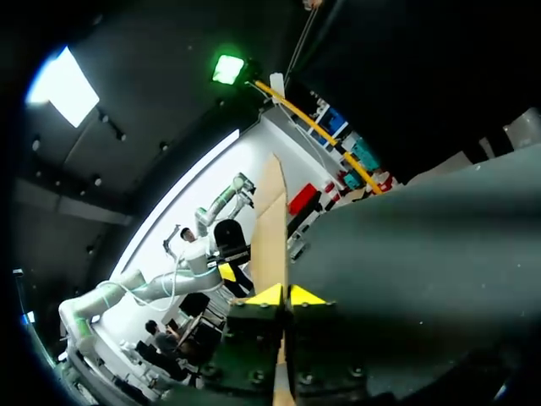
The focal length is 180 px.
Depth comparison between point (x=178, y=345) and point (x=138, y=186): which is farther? Point (x=138, y=186).
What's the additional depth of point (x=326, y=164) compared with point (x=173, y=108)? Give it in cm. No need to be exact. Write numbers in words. One hundred forty centimetres.
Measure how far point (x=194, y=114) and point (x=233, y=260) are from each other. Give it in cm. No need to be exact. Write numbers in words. Three hundred forty centimetres.
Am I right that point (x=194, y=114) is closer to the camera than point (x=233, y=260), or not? No.
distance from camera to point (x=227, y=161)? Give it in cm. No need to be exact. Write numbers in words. Three hundred thirty-one centimetres.
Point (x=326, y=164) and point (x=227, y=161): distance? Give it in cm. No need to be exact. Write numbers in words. Two hundred three centimetres.
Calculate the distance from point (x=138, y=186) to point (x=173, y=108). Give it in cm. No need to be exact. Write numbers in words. One hundred seventy-one centimetres.
